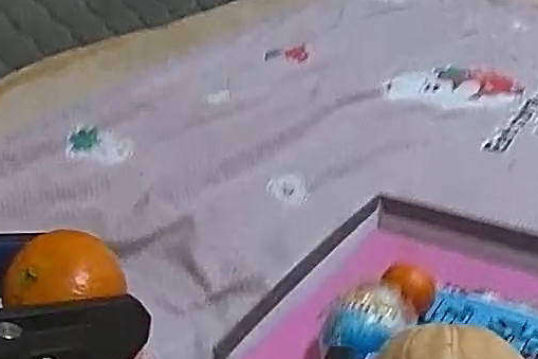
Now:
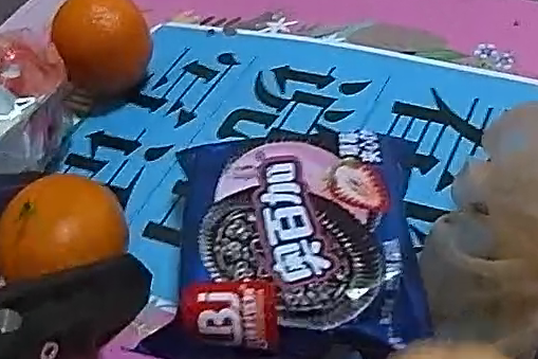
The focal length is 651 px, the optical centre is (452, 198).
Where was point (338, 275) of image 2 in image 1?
out of view
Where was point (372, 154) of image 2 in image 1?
out of view
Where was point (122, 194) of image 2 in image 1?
out of view
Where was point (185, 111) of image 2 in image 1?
hidden
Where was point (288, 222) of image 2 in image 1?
out of view
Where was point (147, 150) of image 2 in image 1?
hidden
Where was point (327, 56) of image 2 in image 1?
[521, 316]
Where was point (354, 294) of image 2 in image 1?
out of view
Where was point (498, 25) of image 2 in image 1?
out of view
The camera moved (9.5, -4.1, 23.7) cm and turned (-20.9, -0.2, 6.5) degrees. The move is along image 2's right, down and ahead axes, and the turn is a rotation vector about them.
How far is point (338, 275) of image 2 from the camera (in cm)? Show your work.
Same point in image 1: out of view, so can't triangulate
Estimated depth ~ 13.3 cm
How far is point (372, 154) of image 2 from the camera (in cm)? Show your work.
Same point in image 1: out of view, so can't triangulate
Estimated depth ~ 15.6 cm
